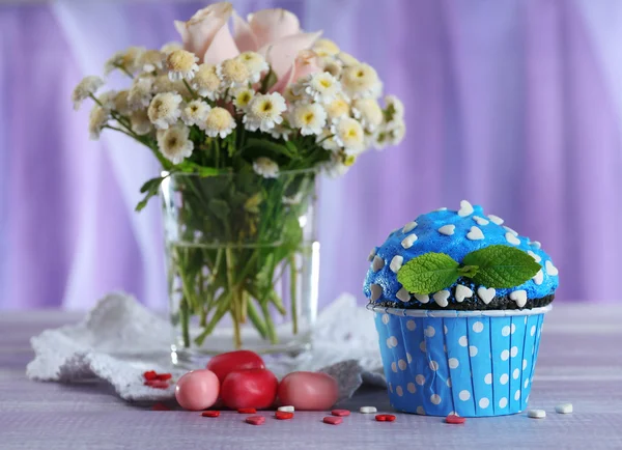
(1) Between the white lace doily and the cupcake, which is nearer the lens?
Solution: That's the cupcake.
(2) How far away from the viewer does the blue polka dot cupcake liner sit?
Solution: Around 0.479 m.
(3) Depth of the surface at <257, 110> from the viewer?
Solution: Approximately 0.544 m.
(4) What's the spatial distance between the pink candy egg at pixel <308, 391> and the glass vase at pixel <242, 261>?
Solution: Just about 0.107 m.
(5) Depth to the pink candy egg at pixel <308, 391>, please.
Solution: It's about 0.497 m away.
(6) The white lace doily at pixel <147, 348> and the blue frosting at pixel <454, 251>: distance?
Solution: Somewhere around 0.222 m.
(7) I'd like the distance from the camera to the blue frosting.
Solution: Depth: 0.480 m.
